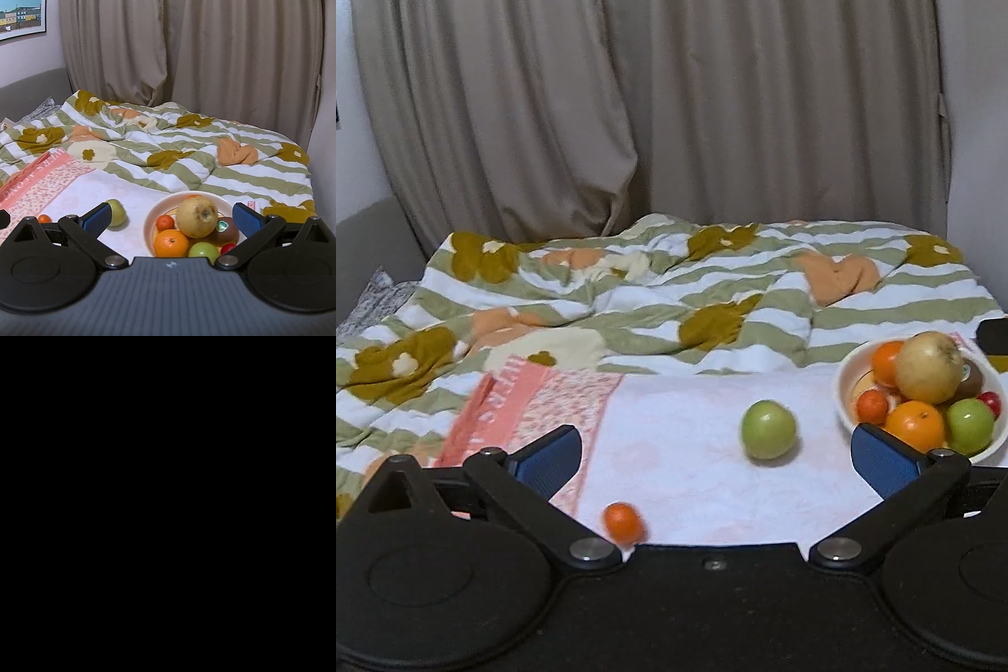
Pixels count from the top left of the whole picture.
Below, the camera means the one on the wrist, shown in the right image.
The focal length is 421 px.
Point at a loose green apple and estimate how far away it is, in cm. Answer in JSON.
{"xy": [768, 429], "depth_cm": 37.4}
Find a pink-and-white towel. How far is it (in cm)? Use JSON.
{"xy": [692, 436], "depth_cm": 42.9}
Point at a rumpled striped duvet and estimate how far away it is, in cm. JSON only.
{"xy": [631, 290], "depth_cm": 103.3}
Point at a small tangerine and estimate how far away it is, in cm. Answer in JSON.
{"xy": [624, 522], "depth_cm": 31.6}
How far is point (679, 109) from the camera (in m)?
1.27
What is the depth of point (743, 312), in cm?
92.5
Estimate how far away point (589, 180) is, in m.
1.31
